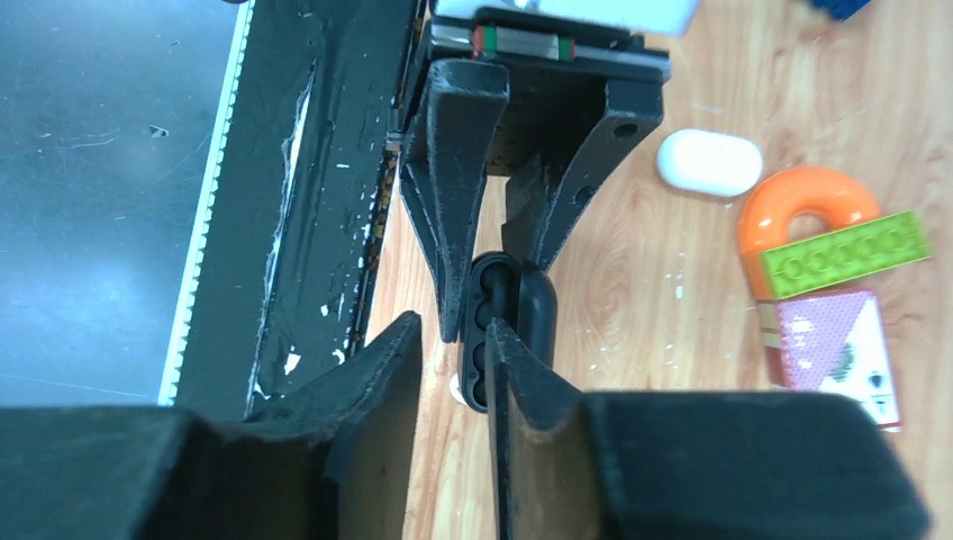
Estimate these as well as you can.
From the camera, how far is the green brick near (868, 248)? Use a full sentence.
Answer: The green brick near (868, 248) appears at a camera distance of 303 mm.
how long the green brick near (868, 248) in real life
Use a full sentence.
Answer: The object referred to as the green brick near (868, 248) is roughly 99 mm long.
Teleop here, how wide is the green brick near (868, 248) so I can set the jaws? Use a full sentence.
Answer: The width of the green brick near (868, 248) is 32 mm.
